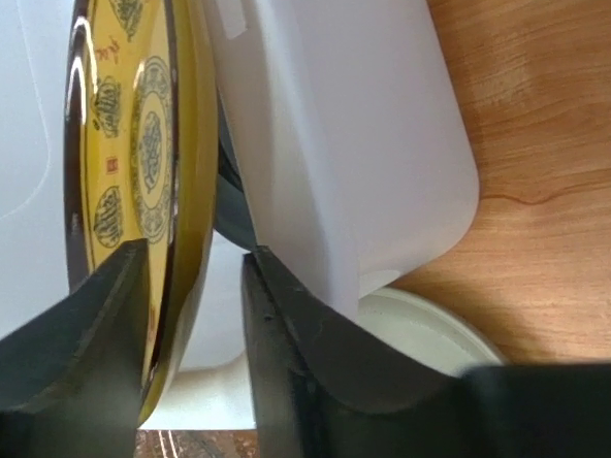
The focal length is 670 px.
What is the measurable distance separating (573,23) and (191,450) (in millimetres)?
324

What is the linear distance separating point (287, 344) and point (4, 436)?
0.050 metres

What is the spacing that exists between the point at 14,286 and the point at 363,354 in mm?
338

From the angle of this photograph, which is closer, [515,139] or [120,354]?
[120,354]

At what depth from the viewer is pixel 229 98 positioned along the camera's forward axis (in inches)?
6.12

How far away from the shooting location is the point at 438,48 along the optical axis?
25.2cm

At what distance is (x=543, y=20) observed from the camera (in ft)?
0.826

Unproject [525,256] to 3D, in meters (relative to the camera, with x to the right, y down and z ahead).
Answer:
(0.082, 0.010, 0.270)

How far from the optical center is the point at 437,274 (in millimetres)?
296

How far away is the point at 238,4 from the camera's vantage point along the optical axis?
5.90 inches

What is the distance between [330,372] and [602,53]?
205mm

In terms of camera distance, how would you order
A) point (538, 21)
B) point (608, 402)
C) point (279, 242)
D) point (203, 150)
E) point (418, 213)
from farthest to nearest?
point (538, 21), point (418, 213), point (279, 242), point (203, 150), point (608, 402)

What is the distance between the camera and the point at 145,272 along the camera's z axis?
0.136 m

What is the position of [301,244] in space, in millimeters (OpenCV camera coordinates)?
(-1, 3, 150)

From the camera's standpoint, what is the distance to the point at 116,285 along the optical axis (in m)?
0.112

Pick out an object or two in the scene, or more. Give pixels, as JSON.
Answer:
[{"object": "plate", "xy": [148, 106]}]

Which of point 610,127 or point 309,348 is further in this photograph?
point 610,127

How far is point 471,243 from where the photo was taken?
284 millimetres
